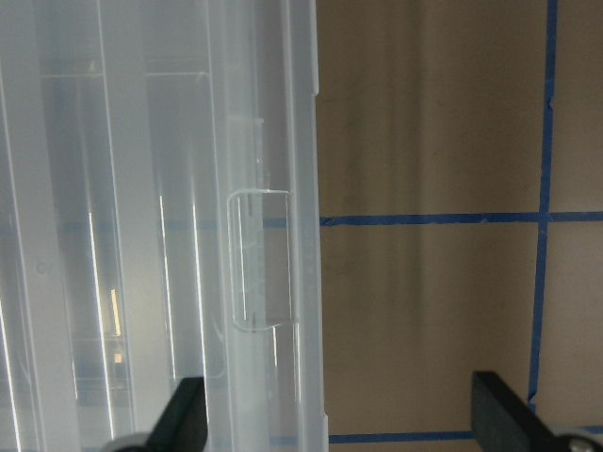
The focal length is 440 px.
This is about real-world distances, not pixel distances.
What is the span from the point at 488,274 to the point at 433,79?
206 mm

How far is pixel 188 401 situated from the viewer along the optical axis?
0.420ft

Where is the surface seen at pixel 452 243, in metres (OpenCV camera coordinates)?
(0.154, 0.018, 0.451)

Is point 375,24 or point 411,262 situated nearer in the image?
point 375,24

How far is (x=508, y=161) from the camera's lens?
0.440 meters

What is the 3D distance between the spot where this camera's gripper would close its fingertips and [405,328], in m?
0.322

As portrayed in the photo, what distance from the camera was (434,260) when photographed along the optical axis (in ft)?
1.488

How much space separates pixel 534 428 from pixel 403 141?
0.355 meters

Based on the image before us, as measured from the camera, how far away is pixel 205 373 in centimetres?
40.6

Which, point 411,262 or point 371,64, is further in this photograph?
point 411,262

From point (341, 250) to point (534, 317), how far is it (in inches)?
8.59

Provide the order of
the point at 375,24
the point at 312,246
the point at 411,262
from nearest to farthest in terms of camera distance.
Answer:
1. the point at 312,246
2. the point at 375,24
3. the point at 411,262

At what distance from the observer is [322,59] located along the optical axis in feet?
1.390

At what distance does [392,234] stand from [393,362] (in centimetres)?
13.9

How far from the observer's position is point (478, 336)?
465mm

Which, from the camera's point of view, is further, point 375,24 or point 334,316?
point 334,316

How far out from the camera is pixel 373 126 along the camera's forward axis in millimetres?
434

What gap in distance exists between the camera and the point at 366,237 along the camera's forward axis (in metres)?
0.449

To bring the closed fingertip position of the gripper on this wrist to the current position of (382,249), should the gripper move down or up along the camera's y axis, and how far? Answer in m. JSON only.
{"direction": "up", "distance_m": 0.034}

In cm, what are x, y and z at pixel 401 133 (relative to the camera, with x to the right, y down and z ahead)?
(9.8, -9.2, 43.5)

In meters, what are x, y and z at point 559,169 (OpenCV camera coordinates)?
(0.258, -0.058, 0.442)

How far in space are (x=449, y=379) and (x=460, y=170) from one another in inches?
8.76

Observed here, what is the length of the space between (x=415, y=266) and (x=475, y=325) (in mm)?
92

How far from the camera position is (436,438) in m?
0.481

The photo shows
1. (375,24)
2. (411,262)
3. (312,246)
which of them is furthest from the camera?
(411,262)

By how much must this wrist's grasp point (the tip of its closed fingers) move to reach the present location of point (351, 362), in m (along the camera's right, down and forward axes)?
(0.040, 0.088, 0.307)
